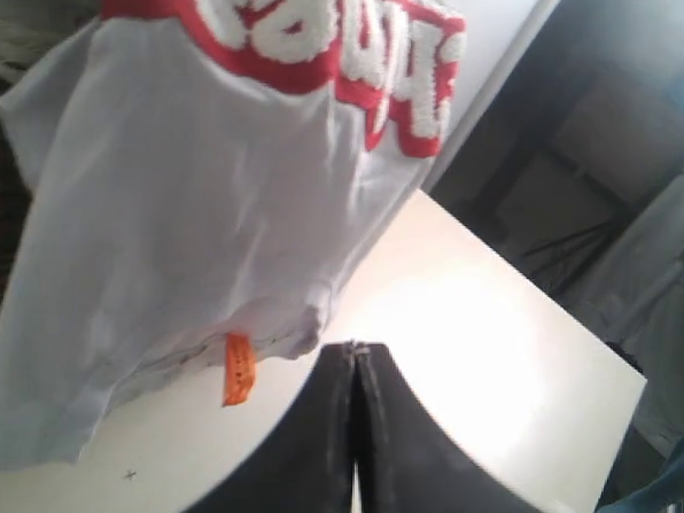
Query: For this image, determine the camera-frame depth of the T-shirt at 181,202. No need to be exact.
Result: Estimated at 25 centimetres.
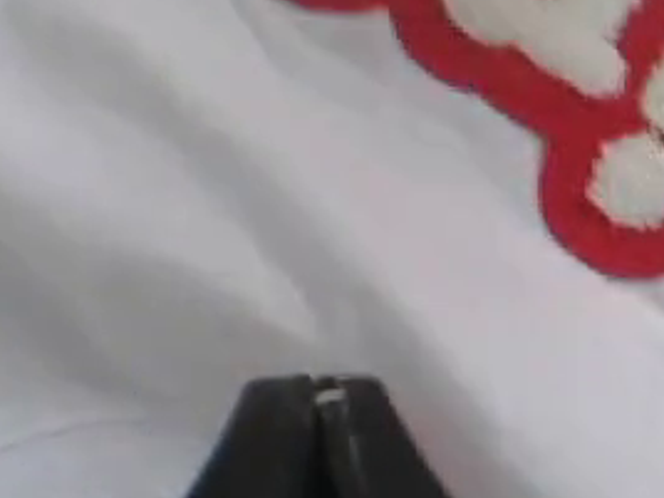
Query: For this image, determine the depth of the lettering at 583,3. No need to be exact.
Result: Estimated at 24 centimetres.
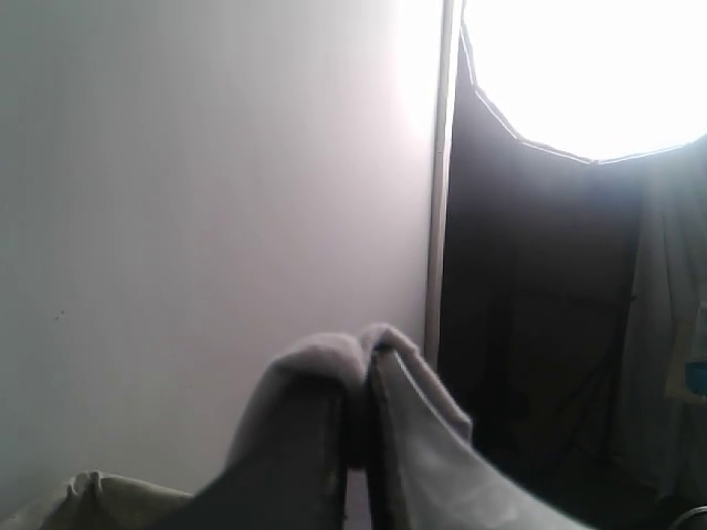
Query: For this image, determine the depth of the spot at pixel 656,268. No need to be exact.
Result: Estimated at 219 centimetres.
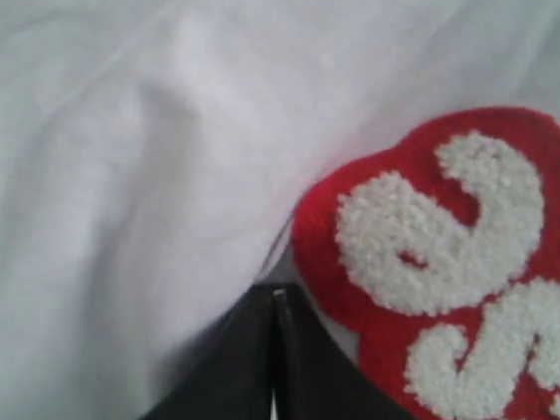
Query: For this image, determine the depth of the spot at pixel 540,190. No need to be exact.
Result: Estimated at 12 centimetres.
